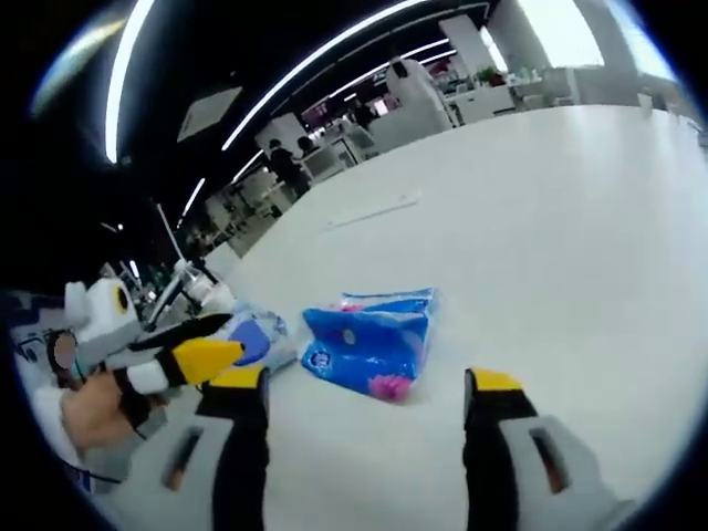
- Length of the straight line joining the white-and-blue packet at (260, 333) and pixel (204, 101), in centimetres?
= 327.3
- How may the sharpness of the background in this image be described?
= The background is somewhat blurred and lacks fine detail.
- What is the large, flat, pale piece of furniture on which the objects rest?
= A table
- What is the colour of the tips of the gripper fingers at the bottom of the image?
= The tips of the gripper fingers are yellow and black.
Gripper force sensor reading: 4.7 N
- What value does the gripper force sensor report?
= The gripper force sensor reports 4.7 N.
